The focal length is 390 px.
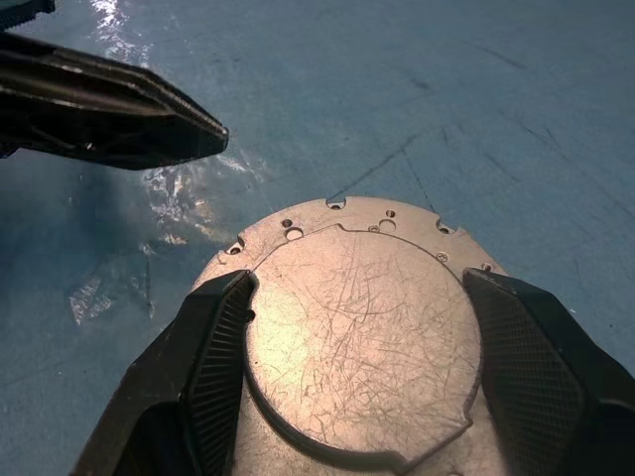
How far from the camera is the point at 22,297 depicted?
0.147 metres

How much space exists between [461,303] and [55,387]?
130mm

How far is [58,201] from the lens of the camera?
0.173 metres

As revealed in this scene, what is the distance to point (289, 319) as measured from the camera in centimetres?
9.4

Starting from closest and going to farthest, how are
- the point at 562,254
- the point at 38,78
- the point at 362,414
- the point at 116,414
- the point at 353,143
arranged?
the point at 116,414, the point at 362,414, the point at 38,78, the point at 562,254, the point at 353,143

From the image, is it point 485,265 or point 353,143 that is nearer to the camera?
point 485,265

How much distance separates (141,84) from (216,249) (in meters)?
0.071

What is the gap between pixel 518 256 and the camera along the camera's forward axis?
0.548ft

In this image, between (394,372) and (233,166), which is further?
(233,166)

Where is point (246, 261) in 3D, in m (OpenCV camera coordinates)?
(-0.019, 0.006, 0.111)

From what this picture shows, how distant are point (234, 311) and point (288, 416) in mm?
25

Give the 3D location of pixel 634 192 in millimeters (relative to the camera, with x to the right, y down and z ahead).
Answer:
(159, -23, 191)

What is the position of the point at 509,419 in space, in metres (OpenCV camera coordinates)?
(0.040, 0.037, 0.078)

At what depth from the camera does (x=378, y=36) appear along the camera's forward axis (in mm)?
261

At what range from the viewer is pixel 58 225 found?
166mm

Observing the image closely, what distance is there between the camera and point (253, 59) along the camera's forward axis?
234 millimetres

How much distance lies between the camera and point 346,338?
9.1cm

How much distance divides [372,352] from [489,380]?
0.087 feet

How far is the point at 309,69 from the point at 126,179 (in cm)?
12.4

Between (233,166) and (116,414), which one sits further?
(233,166)

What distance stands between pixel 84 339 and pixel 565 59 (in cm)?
31.7

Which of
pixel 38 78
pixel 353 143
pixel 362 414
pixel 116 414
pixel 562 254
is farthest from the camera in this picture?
pixel 353 143

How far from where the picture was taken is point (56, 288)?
150mm
